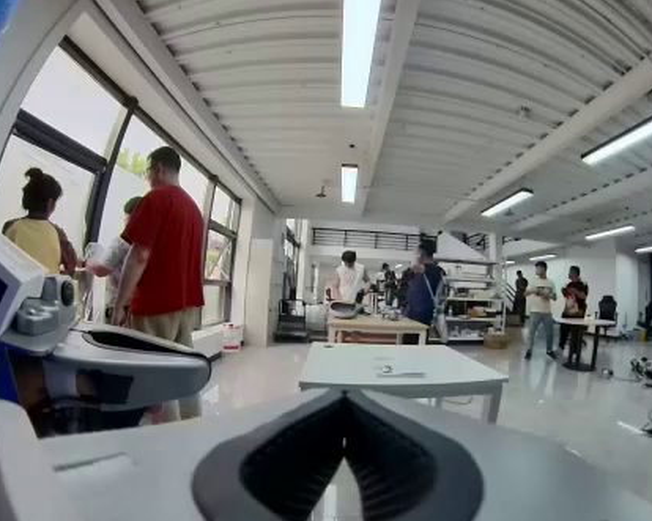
point (224,172) depth value (metres) = 3.22
nearer item, point (452,307) vs point (348,325) = point (348,325)
depth of point (254,150) (metres) = 3.18
farther target (point (189,191), point (437,137)) = point (189,191)
